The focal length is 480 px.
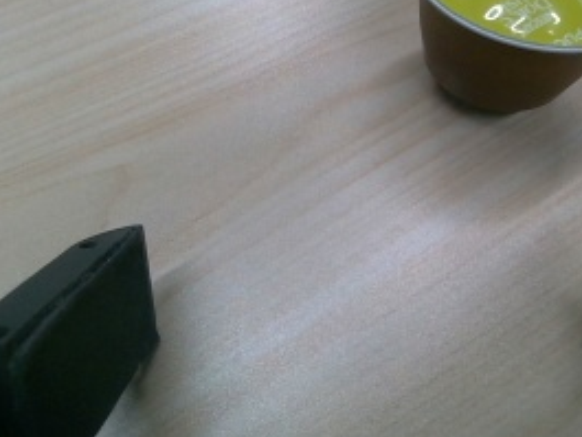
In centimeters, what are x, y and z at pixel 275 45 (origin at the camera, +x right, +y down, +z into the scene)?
(-0.4, -5.0, 13.9)

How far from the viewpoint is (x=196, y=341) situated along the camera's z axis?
10.3 cm

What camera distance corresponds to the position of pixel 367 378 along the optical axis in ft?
0.318

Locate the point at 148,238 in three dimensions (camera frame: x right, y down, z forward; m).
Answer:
(-0.033, 0.005, 0.114)

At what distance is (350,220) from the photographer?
0.370ft

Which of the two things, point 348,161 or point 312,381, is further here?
point 348,161

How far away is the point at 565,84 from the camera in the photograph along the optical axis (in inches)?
4.02

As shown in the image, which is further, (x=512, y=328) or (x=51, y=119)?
(x=51, y=119)

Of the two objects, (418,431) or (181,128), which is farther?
(181,128)

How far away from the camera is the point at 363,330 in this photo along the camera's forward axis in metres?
0.101

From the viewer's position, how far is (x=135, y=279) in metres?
0.083

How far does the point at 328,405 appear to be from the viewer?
9.5 centimetres

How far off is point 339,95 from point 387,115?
0.014 metres

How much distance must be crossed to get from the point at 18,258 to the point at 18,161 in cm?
2.7

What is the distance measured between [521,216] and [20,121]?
131mm

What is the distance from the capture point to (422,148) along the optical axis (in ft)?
0.395

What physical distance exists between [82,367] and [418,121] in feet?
0.314
